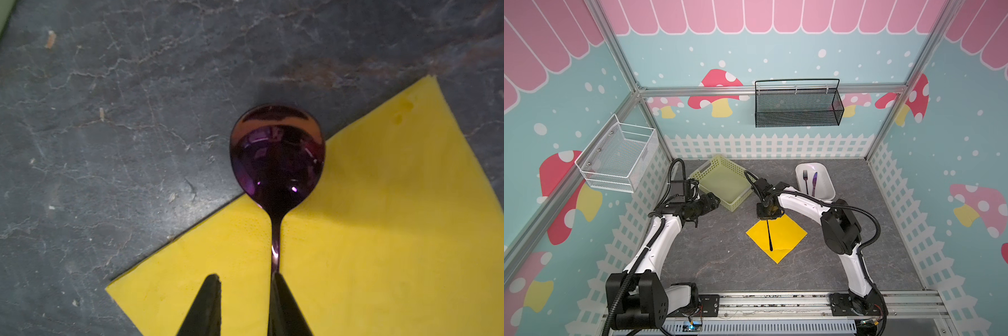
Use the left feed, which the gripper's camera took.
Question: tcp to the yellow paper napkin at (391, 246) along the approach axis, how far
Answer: approximately 2.2 cm

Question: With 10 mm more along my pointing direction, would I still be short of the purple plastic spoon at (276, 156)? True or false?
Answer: true

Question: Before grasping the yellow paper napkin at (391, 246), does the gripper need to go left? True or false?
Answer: false

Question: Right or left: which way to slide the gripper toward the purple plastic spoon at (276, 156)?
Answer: right

